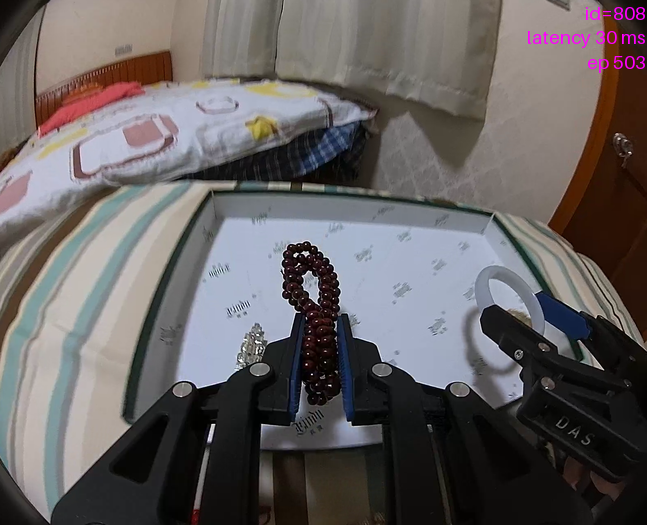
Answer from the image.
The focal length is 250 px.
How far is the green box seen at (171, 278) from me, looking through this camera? Around 5.8 inches.
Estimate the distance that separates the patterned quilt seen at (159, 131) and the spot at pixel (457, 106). Looks like 30.1 inches.
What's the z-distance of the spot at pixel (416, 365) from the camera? About 6.0 inches.
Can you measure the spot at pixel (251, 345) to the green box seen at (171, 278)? ~2.8 inches
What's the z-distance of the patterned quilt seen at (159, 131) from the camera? 16.5 inches.
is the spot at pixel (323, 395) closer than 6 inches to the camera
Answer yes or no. Yes
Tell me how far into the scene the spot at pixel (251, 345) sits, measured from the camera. Its depth is about 5.8 inches.
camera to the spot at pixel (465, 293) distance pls I'd estimate 8.1 inches.
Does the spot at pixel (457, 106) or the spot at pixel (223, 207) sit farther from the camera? The more distant is the spot at pixel (457, 106).
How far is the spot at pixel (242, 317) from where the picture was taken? Roughly 6.5 inches from the viewpoint.
